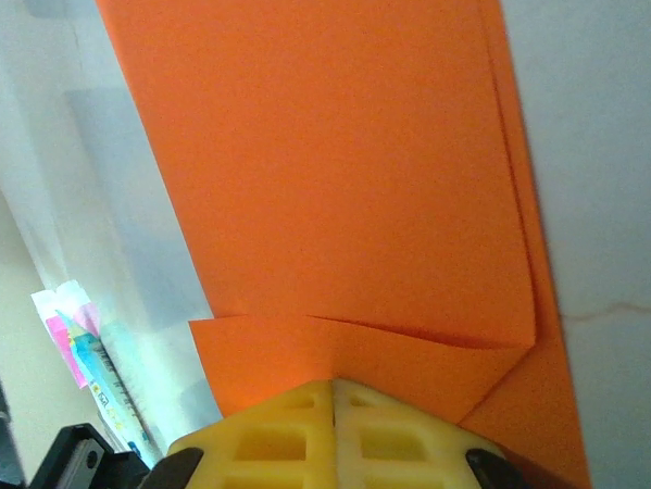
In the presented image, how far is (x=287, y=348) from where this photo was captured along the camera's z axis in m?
0.102

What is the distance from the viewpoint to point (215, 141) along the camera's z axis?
3.73 inches

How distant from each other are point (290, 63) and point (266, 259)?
0.043 m

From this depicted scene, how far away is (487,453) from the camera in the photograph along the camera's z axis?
0.061 m

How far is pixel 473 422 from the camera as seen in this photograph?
67 millimetres

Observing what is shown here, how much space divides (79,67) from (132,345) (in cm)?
16.8

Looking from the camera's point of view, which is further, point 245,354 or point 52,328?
point 52,328

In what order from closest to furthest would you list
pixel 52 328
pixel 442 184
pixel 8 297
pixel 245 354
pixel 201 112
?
pixel 442 184 < pixel 201 112 < pixel 245 354 < pixel 52 328 < pixel 8 297

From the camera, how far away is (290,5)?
2.57 inches

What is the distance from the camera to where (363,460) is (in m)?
0.060

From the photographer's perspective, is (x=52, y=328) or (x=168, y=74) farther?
(x=52, y=328)

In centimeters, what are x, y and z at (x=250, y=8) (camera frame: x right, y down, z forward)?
(-1.3, -4.0, 7.2)

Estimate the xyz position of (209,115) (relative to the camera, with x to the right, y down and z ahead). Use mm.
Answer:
(-25, -28, 93)

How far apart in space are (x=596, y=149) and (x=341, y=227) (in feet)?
0.136

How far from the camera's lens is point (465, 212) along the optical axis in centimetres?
5.5

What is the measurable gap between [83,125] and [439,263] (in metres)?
0.168

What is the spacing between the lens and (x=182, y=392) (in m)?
0.206

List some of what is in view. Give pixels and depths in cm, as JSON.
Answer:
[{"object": "packet", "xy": [76, 341], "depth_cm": 34.8}, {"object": "paper", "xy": [332, 162], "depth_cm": 7.1}]
